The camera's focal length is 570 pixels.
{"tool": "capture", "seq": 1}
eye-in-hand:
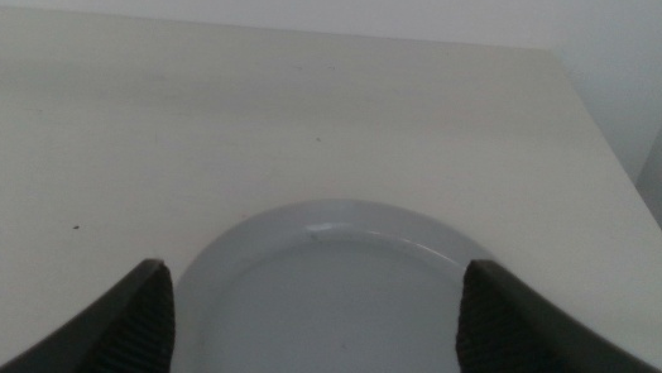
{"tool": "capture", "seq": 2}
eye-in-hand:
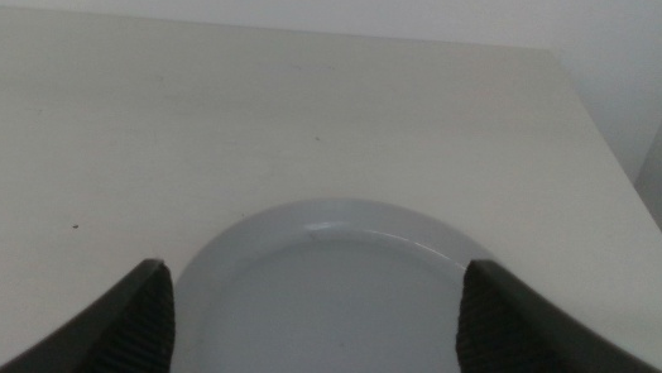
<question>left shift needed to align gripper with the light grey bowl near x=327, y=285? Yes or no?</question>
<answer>no</answer>
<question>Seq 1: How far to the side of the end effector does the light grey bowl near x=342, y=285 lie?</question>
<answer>Just about 0.023 m to the right.</answer>
